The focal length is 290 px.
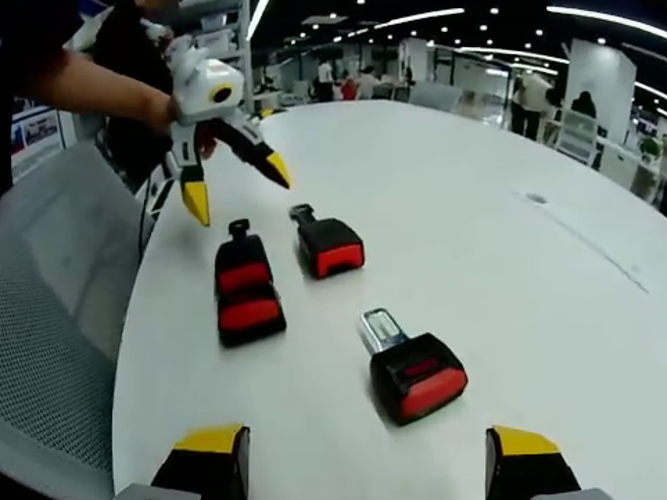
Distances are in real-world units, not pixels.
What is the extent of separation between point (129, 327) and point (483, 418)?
31.4cm

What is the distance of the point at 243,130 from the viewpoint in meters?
0.33

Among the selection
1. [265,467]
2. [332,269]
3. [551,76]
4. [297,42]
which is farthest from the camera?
[297,42]

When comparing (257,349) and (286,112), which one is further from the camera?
(286,112)

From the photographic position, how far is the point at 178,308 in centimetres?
25.2

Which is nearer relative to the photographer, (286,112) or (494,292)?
(494,292)

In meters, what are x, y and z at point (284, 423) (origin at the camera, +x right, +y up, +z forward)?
(-0.032, -0.106, 0.158)

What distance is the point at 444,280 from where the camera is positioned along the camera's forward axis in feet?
0.84

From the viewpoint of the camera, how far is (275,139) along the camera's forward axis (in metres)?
0.79

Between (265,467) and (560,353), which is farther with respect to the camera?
(560,353)

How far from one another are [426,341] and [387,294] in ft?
0.25

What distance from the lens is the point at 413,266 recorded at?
0.908ft

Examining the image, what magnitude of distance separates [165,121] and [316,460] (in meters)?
0.38

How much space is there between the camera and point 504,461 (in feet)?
0.20

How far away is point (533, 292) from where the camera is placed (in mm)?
233

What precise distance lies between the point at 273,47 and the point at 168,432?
6898mm

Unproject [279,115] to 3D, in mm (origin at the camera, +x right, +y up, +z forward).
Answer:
(-252, 617, 1230)

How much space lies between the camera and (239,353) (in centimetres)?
20.6

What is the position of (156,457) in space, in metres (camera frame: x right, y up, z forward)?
(-0.124, -0.132, 0.132)

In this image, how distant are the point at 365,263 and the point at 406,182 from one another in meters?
0.23

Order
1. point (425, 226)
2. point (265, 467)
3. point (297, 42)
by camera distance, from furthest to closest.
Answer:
1. point (297, 42)
2. point (425, 226)
3. point (265, 467)

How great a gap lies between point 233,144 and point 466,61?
6146mm

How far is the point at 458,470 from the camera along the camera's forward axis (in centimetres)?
12.1
